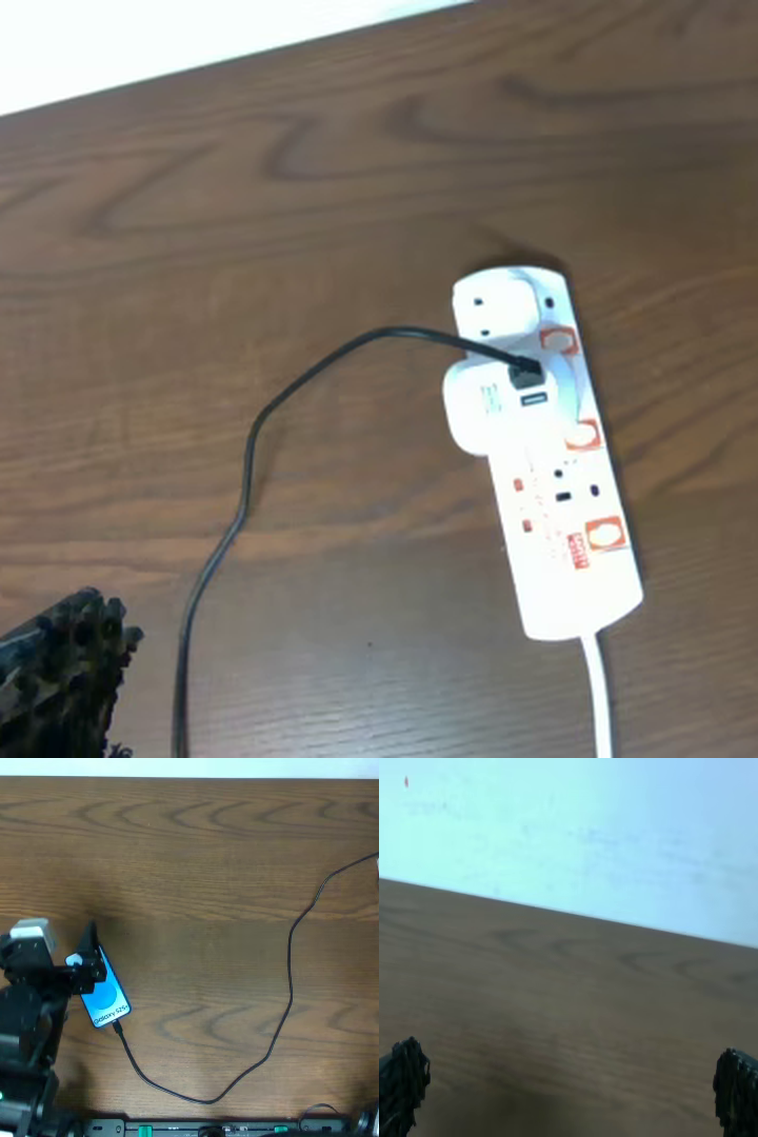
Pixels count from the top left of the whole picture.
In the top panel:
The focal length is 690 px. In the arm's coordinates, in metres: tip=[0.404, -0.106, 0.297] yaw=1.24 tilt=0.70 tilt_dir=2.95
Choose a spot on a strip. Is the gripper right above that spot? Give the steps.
Strip: at (550, 475)
Going straight down, the gripper lands at: (497, 578)
Gap right in the image ≈ 0.030 m
Gap up in the image ≈ 0.056 m
Image right, in the arm's axes = (cos(yaw), sin(yaw)) = (cos(1.24), sin(1.24)) = (0.325, 0.946)
Image up, in the arm's axes = (-sin(yaw), cos(yaw)) = (-0.946, 0.325)
Move = gap right × image right + gap up × image up = 0.030 × (0.325, 0.946) + 0.056 × (-0.946, 0.325) = (-0.043, 0.047) m
Target = tip + move = (0.404, -0.106) + (-0.043, 0.047) = (0.361, -0.059) m
Distance to move = √((-0.043)² + 0.047²) = 0.064 m
Lined up (within 0.02 m)? 0.064 ≥ 0.02, so no
